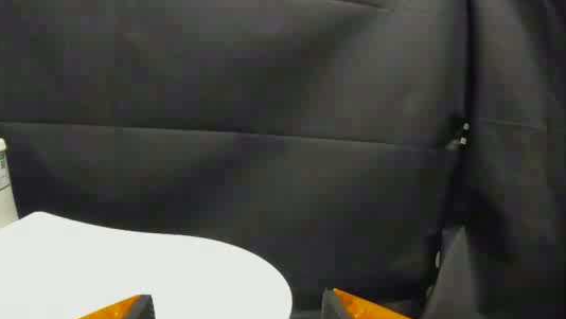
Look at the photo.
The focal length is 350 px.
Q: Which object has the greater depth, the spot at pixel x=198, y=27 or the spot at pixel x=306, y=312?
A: The spot at pixel x=306, y=312
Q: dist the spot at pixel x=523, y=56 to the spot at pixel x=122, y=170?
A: ~1039 millimeters
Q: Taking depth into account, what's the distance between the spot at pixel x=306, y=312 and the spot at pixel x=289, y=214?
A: ~331 millimeters
